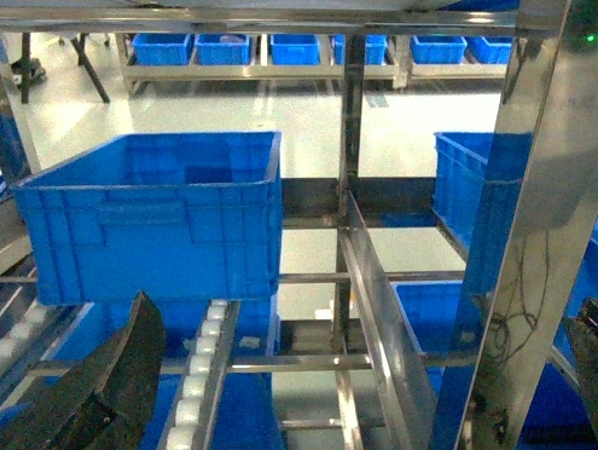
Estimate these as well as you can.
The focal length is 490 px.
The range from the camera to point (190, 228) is 0.610 meters.
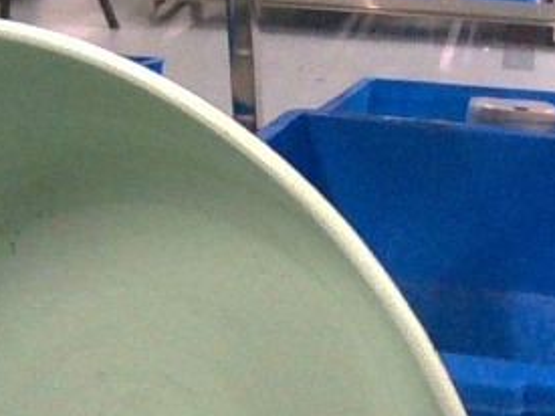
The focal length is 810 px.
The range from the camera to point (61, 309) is 0.121 meters.
